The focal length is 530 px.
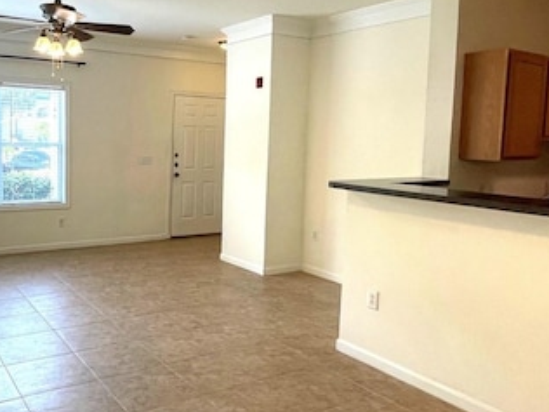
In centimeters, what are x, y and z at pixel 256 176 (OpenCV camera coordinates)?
(-21, -31, 550)

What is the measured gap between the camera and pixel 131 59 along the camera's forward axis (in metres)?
6.43

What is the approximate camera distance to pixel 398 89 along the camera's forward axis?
482 centimetres

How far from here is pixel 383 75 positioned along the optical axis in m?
4.92

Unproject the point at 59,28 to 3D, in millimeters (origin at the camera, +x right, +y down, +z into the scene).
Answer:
(-1639, -1356, 3806)

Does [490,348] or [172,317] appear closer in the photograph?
[490,348]

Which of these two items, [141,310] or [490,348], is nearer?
[490,348]

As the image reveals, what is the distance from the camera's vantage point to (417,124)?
4.70 m

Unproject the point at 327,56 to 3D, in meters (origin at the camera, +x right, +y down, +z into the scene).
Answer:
(0.49, -1.48, 5.36)

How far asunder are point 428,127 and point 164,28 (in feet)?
10.3

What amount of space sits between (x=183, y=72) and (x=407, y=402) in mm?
5142

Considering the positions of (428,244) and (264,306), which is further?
(264,306)

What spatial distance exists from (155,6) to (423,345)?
3.49 m

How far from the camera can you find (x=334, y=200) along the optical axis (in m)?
5.41

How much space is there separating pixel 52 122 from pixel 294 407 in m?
4.66

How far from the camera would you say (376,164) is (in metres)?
5.03

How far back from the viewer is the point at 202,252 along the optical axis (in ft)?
21.0

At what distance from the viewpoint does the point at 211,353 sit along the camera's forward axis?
3479 millimetres

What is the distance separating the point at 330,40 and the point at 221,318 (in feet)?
9.53

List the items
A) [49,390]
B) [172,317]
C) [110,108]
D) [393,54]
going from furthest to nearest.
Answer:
[110,108] > [393,54] > [172,317] > [49,390]

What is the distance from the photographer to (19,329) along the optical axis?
11.9 ft

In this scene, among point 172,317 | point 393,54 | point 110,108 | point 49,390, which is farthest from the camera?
point 110,108

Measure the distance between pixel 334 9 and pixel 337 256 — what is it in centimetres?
232
